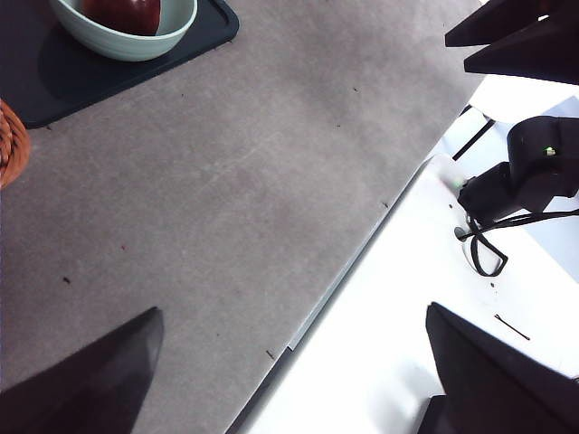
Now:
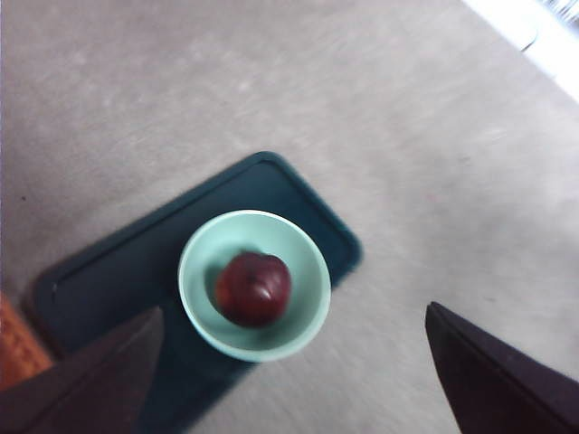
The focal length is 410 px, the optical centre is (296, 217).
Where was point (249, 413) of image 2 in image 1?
[121, 120]
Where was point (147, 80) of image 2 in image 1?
out of view
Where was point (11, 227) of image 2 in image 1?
out of view
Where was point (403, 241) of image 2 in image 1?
[278, 30]
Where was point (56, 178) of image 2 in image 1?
out of view
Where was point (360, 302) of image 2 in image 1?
[235, 64]
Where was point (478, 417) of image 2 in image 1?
on the gripper
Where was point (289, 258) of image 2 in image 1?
out of view
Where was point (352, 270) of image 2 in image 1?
[229, 40]
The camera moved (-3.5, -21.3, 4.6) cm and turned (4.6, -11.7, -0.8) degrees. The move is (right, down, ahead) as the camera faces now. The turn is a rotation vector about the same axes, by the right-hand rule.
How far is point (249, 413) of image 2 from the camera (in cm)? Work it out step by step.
Match in image 1: (121, 120)
Lens distortion: small
Without the rotation = (121, 120) rotated by (-4.6, 11.7, 0.8) degrees = (216, 157)
Shift in y = 157 − 413 = -256 px
Pixels from centre = 157 − 217 = -60 px
Depth = (focal length × move down − pixels from centre × move ahead) ÷ shift = (410 × (-21.3) − (-60) × 4.6) ÷ (-256) = (-8733 − (-276)) ÷ (-256) = -8457 ÷ (-256) = 33.0 cm
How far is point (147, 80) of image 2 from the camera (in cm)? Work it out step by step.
Match in image 1: out of view, so can't triangulate
Estimated depth ≈ 45.3 cm
